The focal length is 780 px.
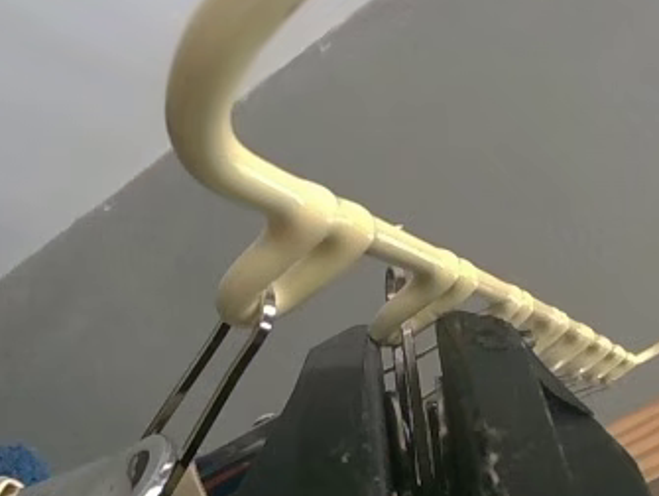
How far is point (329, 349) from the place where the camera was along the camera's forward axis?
90mm

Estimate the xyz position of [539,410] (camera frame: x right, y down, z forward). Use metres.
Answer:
(0.020, 0.015, 0.072)

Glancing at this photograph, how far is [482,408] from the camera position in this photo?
0.236ft

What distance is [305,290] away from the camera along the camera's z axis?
3.59 inches

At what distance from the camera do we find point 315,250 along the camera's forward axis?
0.087m

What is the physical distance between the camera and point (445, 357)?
85 millimetres

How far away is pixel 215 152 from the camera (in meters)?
0.082

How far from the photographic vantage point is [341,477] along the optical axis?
6.8cm

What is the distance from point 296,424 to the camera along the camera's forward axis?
77 millimetres

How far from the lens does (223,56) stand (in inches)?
3.16
